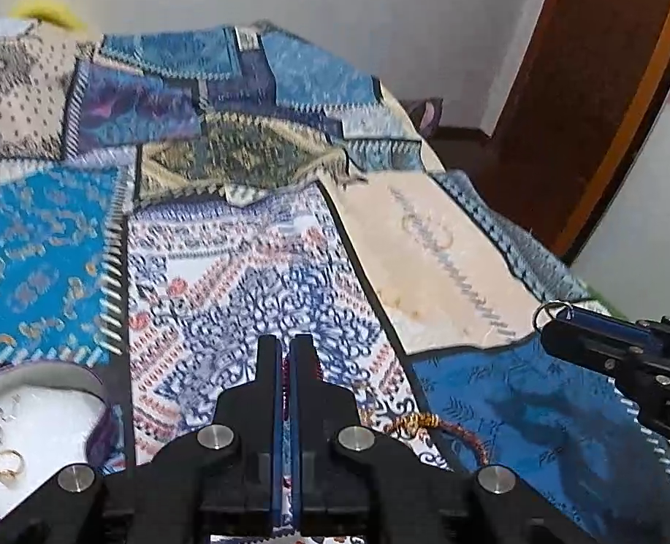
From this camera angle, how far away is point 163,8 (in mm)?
1183

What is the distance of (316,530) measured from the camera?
0.070 meters

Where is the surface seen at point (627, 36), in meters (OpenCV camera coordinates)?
(1.234, -0.914, 1.358)

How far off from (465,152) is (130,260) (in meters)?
2.166

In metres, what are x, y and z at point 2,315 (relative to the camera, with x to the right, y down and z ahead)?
(-0.217, 0.033, 0.237)

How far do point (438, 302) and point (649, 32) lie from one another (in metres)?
1.793

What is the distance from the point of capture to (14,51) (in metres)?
0.444

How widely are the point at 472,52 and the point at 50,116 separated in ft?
6.309

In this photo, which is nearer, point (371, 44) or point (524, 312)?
point (524, 312)

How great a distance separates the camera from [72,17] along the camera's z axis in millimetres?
1049

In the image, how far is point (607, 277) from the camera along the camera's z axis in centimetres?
117.6

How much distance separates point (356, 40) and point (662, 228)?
1.285m

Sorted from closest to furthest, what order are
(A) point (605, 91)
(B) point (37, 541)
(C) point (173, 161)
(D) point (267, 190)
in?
(B) point (37, 541) < (D) point (267, 190) < (C) point (173, 161) < (A) point (605, 91)

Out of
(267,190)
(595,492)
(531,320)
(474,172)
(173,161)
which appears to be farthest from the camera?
(474,172)

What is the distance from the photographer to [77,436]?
0.613ft

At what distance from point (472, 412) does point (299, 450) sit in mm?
189

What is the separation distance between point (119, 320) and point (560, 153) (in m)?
1.990

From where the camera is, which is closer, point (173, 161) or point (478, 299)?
point (478, 299)

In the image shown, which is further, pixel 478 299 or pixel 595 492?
pixel 478 299

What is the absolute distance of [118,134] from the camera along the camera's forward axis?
21.28 inches

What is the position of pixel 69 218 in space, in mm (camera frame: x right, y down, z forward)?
(-220, -42, 325)

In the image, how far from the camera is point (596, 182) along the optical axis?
1146 millimetres

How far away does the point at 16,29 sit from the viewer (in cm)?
49.5
